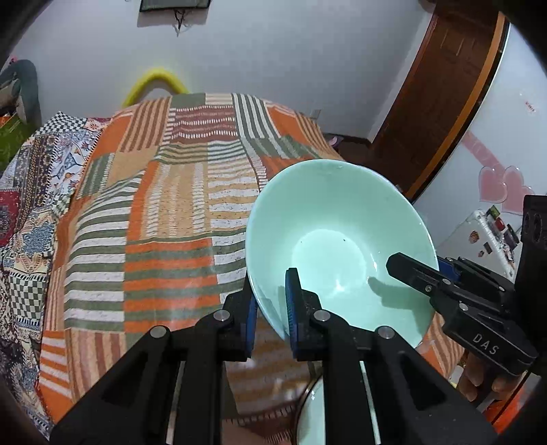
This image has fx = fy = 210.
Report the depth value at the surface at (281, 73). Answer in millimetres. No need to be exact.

approx. 1210 mm

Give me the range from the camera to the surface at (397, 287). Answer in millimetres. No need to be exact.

approx. 144 mm

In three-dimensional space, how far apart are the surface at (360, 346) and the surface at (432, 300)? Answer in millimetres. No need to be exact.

approx. 78 mm

